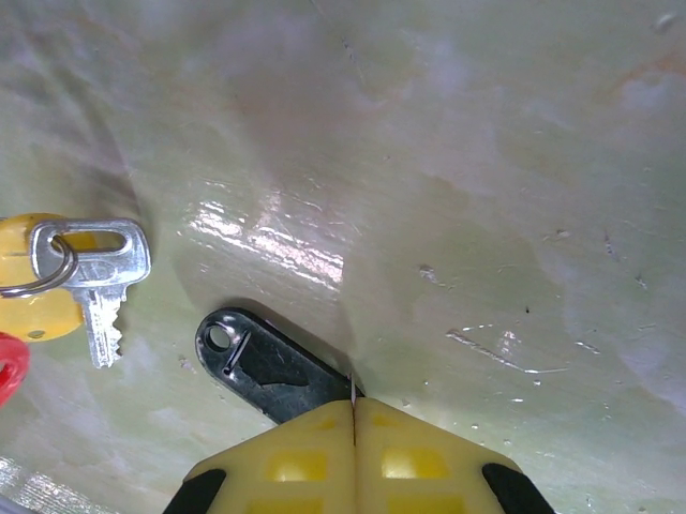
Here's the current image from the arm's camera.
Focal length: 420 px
Rejecting the object shown higher in the frame, which of the yellow-headed key at (90, 262) or the black-headed key at (258, 359) would be chosen?
the black-headed key
Sweeping your eyes left to right across the picture, which one do you see second, the black-headed key at (258, 359) or the yellow-headed key at (90, 262)?
the black-headed key
If the arm picks up objects in order from the left of the image to the right, which does it grab first, the black-headed key at (258, 359) or the yellow-headed key at (90, 262)?
the yellow-headed key
